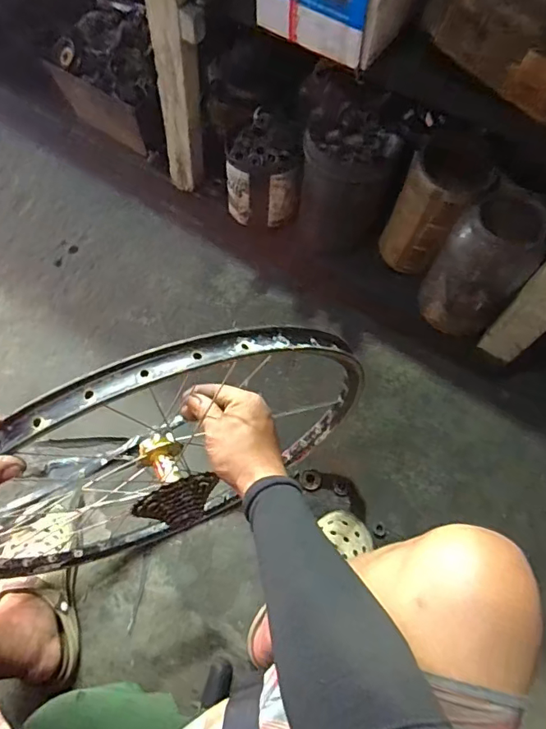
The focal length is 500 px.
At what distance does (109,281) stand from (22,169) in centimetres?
41.2

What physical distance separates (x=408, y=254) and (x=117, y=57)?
2.233ft

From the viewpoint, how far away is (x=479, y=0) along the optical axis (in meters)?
0.612

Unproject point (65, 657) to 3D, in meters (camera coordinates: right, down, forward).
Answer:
(-0.334, 0.470, 0.756)

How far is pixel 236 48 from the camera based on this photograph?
1.038 m

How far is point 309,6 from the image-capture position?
2.358ft

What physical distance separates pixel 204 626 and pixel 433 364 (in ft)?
2.200

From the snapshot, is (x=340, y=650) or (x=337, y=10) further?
(x=337, y=10)

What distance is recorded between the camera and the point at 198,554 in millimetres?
868

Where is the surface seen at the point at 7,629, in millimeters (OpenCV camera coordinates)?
(-370, 369, 656)

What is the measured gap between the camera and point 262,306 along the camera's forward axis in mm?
1144

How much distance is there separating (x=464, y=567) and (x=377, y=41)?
685 millimetres

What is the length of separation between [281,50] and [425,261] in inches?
19.61

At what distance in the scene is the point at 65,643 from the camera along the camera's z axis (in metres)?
0.755

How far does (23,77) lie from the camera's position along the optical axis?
49.01 inches

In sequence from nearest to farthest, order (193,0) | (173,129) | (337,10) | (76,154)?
(337,10)
(193,0)
(173,129)
(76,154)

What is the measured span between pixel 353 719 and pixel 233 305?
0.905 metres

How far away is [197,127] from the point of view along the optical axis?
1001 millimetres

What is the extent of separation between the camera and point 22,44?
4.055ft

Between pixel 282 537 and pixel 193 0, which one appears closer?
pixel 282 537

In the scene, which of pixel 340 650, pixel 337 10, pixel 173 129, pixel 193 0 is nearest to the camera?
pixel 340 650

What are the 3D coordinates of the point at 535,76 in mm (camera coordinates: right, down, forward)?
(301, -327, 628)

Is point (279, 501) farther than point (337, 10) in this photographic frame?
No
